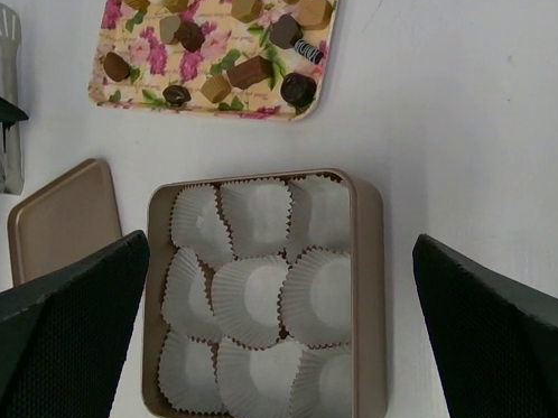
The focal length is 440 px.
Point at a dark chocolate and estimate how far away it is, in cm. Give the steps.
Position in the image: (299, 86)
Opposite edges: (281, 85), (314, 96)
Apparent size = sqrt((314 - 281)^2 + (96 - 85)^2) = 35 px
True size: about 2.8 cm
Depth = focal length * true size / apparent size = 440 * 2.8 / 35 = 35.2 cm
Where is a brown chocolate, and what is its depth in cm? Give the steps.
Position in the image: (254, 70)
Opposite edges: (231, 81), (270, 63)
Apparent size = sqrt((270 - 231)^2 + (81 - 63)^2) = 43 px
True size: about 3.7 cm
Depth = focal length * true size / apparent size = 440 * 3.7 / 43 = 37.9 cm
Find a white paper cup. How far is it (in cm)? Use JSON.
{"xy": [254, 378], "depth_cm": 35.3}
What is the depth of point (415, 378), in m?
0.30
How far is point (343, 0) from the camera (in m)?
0.36
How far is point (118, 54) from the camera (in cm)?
49.2
